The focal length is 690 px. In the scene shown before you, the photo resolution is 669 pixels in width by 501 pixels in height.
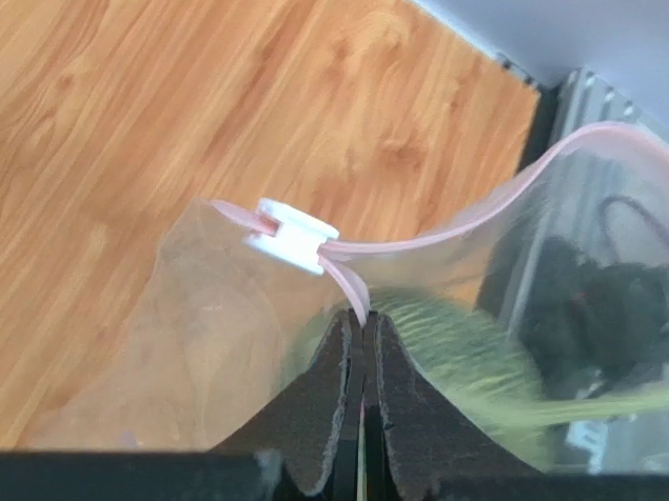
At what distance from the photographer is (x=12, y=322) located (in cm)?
44.0

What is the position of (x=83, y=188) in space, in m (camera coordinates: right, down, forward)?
(-0.173, -0.043, 0.481)

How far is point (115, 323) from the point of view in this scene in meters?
0.466

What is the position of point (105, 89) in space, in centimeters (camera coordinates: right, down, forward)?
(-16.7, -11.7, 50.6)

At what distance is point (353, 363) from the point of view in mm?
112

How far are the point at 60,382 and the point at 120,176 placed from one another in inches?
5.82

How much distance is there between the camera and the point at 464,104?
25.66 inches

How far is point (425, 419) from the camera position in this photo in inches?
3.45

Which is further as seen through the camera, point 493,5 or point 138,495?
point 493,5

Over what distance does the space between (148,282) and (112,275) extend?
24 millimetres

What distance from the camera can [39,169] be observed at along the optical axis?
1.548 feet

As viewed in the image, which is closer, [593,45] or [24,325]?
[24,325]

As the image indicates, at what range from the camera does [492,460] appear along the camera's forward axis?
75 mm

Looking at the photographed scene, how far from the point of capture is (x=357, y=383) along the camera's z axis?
0.334ft

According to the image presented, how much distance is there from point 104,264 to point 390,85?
29.9 centimetres

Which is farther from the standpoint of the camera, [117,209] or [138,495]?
[117,209]

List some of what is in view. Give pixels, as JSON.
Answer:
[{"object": "pink zipper", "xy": [428, 231]}]

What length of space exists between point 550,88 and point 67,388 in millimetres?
585
